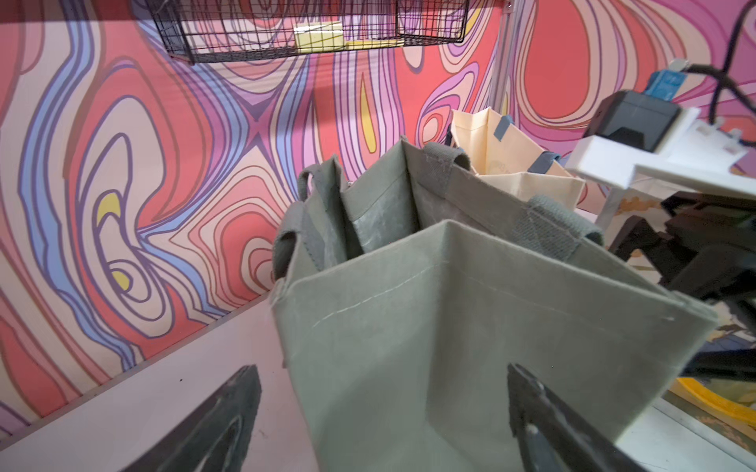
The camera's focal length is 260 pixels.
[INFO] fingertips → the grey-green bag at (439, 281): 8.7 centimeters.
